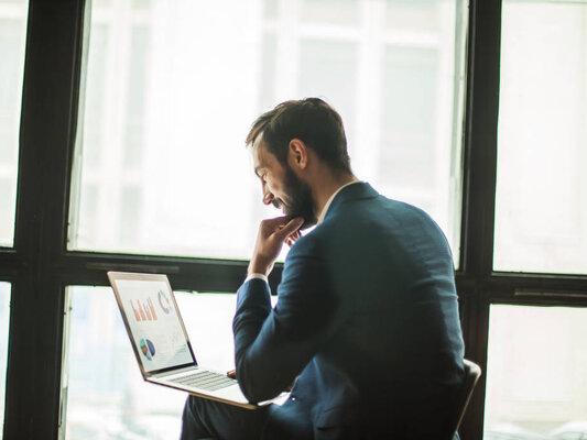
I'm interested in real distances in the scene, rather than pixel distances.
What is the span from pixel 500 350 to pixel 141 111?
1.56 meters

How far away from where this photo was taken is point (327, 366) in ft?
3.67

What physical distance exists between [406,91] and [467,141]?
11.2 inches

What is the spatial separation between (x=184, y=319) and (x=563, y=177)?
1.48 meters

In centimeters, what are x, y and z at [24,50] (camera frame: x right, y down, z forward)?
(-94, -60, 191)

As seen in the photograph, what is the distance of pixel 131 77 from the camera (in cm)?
194

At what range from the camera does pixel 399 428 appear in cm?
104

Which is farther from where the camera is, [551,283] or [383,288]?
[551,283]

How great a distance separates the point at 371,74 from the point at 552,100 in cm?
69

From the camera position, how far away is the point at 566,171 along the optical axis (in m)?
2.02

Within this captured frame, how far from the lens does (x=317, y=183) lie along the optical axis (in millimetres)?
1352

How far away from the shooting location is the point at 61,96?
1859 millimetres

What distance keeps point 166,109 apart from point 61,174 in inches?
16.7

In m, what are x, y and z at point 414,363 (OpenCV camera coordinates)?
(0.23, 0.27, 1.04)

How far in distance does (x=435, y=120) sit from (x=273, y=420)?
4.19 ft

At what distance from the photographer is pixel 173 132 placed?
194cm

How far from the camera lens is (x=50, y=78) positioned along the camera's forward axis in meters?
1.86

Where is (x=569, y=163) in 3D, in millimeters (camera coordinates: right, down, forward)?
(1027, -211, 2020)

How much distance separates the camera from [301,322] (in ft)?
3.51

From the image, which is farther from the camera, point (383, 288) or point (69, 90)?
point (69, 90)

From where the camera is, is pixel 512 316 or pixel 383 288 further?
pixel 512 316
